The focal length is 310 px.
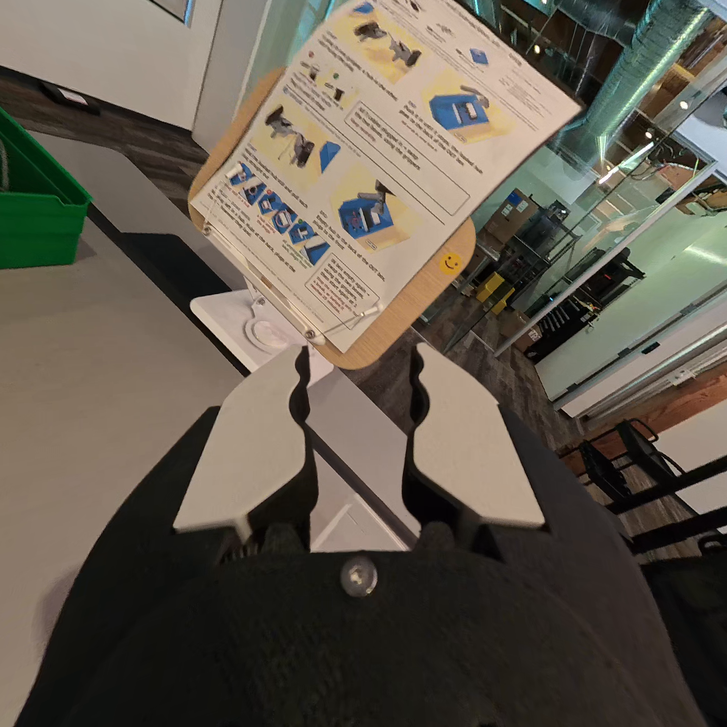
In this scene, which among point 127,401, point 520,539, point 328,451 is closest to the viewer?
point 520,539

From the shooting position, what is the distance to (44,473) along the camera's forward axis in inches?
10.28

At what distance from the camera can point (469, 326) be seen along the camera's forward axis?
2737mm

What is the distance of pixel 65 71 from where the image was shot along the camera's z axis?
205.4cm

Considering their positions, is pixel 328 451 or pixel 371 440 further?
pixel 371 440

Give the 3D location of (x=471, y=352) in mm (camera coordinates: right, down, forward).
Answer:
(1196, -120, 3386)

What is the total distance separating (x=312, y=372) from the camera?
536 mm

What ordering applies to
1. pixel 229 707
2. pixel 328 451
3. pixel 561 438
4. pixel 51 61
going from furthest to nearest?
pixel 561 438
pixel 51 61
pixel 328 451
pixel 229 707

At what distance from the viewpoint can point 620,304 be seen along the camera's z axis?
3.901 metres

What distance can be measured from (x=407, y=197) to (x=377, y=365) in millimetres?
1748

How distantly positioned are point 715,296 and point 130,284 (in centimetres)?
443.9

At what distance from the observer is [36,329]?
33.2 cm

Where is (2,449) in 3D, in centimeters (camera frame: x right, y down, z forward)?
(-30.3, 7.2, 25.6)

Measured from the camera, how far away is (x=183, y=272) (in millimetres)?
524

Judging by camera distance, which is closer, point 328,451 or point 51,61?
point 328,451

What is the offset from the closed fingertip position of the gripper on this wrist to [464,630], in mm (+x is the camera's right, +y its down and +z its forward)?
(16, 45, -101)

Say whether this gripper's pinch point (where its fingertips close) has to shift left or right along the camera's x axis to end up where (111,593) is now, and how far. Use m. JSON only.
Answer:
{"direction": "left", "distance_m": 0.041}

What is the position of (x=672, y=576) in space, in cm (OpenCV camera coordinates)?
(100.7, 69.3, 99.5)

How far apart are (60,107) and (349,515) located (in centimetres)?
317.6

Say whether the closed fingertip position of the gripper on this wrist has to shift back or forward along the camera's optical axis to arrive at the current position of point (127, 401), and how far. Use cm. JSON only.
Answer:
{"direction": "forward", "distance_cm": 19.2}

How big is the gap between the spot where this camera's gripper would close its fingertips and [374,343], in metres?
0.231

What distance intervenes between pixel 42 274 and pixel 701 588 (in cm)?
173.8

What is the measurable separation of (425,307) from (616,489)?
7.599 feet

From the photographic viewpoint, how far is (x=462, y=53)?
36.6cm

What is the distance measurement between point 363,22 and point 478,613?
53.9cm

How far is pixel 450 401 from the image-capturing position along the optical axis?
0.094 meters

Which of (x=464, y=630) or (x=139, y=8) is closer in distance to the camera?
(x=464, y=630)
